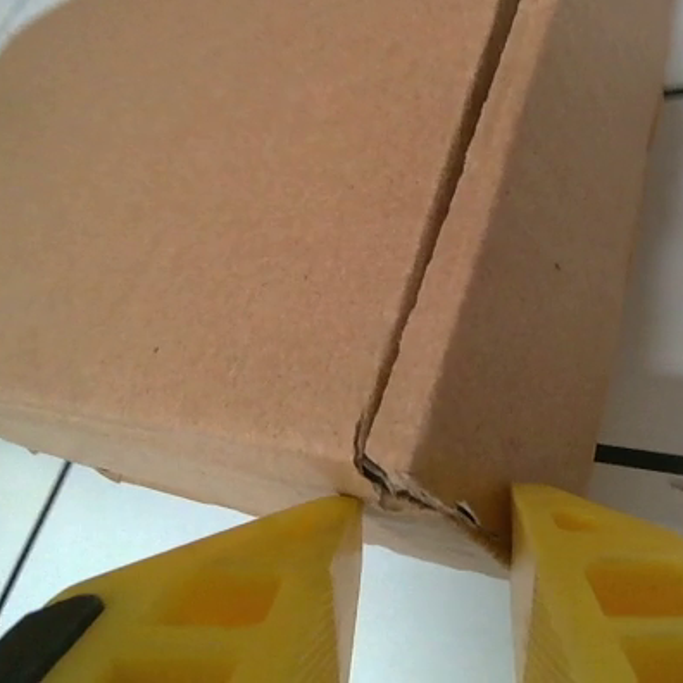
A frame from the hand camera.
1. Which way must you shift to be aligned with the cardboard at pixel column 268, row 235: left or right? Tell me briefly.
Confirmed: left.
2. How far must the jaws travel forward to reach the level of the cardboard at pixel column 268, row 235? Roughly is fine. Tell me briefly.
That'd be 39 mm.
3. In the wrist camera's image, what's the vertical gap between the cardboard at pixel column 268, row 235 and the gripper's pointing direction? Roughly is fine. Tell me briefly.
A correction of 27 mm up.
